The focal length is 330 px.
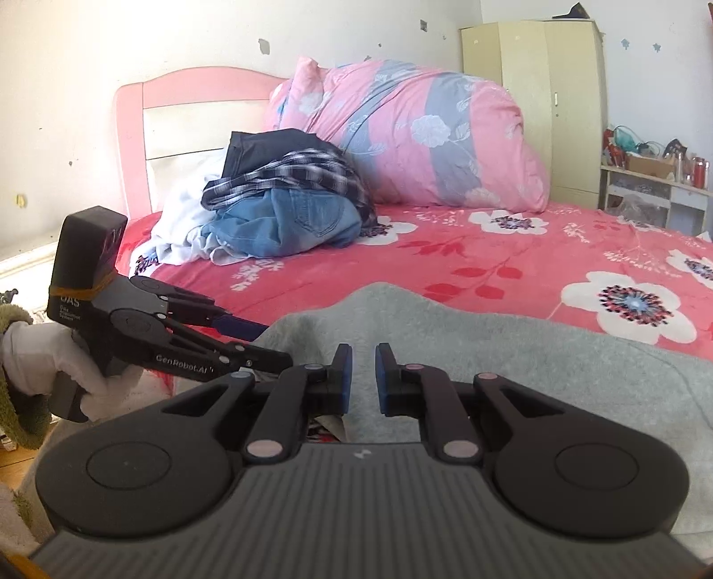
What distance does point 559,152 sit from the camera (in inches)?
74.59

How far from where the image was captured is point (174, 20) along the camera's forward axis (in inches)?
34.48

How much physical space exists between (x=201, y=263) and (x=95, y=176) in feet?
2.60

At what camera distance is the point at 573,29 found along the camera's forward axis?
1435mm

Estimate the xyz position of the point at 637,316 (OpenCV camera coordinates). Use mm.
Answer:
(406, 60, 365)

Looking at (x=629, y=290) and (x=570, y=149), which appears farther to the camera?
(x=570, y=149)

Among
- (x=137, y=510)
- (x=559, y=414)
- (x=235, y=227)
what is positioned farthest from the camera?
(x=235, y=227)

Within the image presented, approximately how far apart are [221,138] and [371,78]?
0.63 m

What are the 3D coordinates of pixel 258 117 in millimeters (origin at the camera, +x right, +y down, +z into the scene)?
(-440, -668, 1239)

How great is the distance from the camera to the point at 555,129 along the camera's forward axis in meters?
1.85

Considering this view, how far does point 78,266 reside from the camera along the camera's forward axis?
0.15 meters

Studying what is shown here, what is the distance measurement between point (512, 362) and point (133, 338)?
28.8 cm

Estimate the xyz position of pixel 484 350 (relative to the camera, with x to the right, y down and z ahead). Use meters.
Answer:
(0.111, 0.068, 0.284)

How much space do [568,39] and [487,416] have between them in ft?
8.47

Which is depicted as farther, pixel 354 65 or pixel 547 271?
pixel 354 65

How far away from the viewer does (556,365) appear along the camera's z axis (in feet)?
0.80

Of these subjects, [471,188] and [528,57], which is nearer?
[471,188]

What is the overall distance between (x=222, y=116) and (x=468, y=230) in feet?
3.40

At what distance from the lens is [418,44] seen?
1858 millimetres

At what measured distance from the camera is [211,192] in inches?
23.37

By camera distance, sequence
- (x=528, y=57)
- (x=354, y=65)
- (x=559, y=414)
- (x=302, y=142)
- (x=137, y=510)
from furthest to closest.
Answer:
(x=528, y=57), (x=354, y=65), (x=302, y=142), (x=559, y=414), (x=137, y=510)

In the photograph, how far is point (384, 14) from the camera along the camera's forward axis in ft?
5.25

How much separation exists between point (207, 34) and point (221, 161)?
0.86 m
